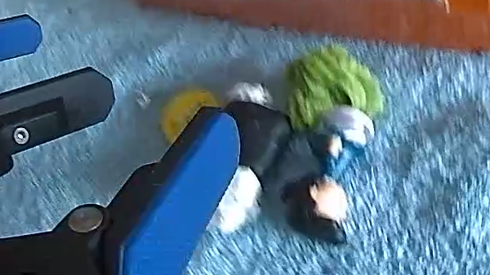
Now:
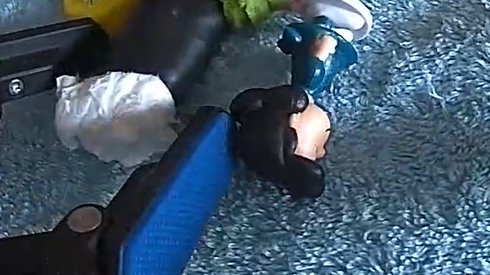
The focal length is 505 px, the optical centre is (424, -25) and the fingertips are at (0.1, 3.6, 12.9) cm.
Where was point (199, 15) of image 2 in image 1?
[273, 126]
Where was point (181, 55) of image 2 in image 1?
[264, 154]
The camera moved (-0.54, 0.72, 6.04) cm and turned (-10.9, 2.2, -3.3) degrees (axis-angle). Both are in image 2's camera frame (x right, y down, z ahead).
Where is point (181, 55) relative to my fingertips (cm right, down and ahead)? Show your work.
In image 1: (264, 154)
Lens distortion: too large to triangulate
Depth by eye ≈ 12.2 cm
Right of the camera ≈ -6.4 cm
Down from the camera ≈ 2.1 cm
Offset = (right, down, depth) − fingertips = (-6.4, 2.1, 12.2) − (0.1, 3.6, 12.9) = (-6.5, -1.5, -0.7) cm
Between the fingers? no
